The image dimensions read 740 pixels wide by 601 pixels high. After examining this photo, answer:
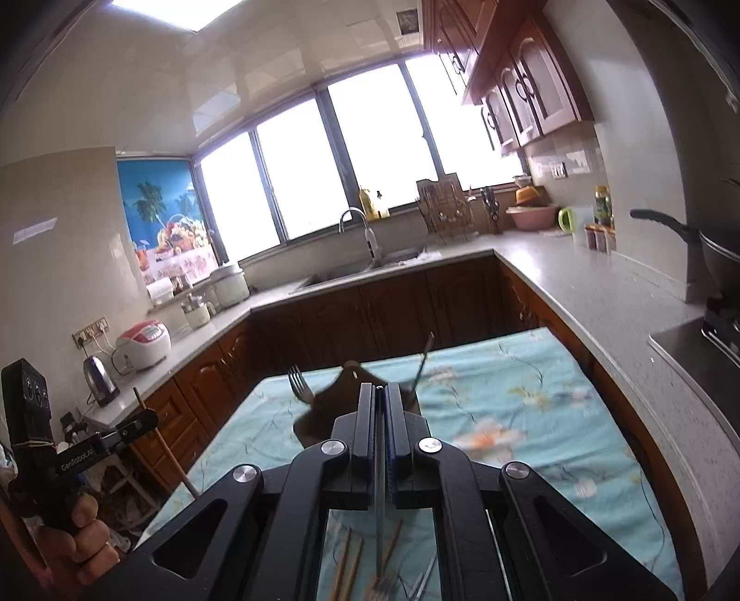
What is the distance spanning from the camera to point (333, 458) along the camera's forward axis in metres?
0.073

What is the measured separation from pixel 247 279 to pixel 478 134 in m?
2.033

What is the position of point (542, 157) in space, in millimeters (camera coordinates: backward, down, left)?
(-1264, -934, -983)

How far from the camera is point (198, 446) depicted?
1031 mm

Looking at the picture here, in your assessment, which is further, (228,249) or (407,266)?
(228,249)

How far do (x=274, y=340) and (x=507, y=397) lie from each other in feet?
4.806

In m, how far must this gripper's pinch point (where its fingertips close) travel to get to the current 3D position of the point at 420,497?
0.066

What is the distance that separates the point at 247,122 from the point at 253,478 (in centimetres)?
247.4

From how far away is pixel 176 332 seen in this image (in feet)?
5.091

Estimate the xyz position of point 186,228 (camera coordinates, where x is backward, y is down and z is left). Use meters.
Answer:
(-1.812, -0.699, 1.490)

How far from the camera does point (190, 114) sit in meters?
1.254

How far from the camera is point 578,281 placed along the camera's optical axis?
599 mm

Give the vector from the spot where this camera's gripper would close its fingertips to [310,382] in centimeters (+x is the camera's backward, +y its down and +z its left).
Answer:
(-51.4, 11.6, 15.3)

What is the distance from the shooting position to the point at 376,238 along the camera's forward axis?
1796 mm

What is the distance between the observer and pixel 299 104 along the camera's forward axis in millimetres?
1602

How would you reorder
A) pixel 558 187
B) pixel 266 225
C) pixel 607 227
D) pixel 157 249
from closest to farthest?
pixel 607 227
pixel 558 187
pixel 157 249
pixel 266 225

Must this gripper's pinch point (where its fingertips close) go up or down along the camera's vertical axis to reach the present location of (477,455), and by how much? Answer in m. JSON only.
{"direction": "down", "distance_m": 0.150}

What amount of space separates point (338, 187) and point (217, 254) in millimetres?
1186

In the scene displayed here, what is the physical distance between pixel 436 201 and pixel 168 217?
6.297 feet

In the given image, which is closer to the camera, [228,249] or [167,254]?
[167,254]

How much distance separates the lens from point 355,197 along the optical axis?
5.989 feet

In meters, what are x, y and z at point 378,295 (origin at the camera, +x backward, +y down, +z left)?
(-1.375, -0.105, -0.016)

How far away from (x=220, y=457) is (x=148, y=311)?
4.853ft

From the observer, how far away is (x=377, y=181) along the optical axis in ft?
5.813

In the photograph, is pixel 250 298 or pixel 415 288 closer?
pixel 415 288

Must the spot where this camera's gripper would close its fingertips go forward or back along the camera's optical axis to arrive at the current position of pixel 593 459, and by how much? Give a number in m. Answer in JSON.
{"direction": "forward", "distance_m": 0.113}

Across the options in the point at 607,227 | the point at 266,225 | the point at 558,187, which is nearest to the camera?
the point at 607,227
